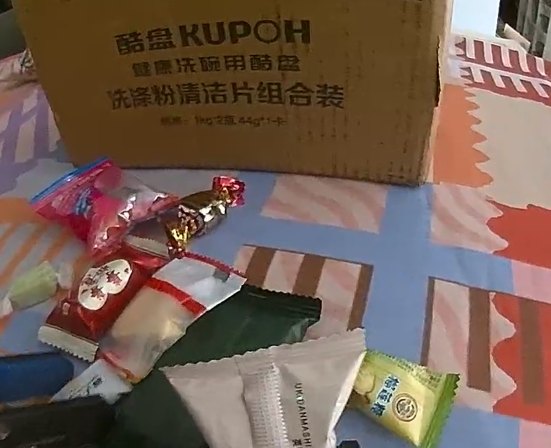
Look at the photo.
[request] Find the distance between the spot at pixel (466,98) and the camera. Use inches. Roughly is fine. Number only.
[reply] 13
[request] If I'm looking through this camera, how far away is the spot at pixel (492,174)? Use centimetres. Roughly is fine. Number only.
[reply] 25
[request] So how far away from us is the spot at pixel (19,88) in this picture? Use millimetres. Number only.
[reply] 522
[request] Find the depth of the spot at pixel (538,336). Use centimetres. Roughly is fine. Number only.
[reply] 15
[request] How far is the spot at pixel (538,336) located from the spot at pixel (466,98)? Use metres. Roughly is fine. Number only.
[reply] 0.25
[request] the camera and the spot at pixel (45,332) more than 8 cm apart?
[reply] yes
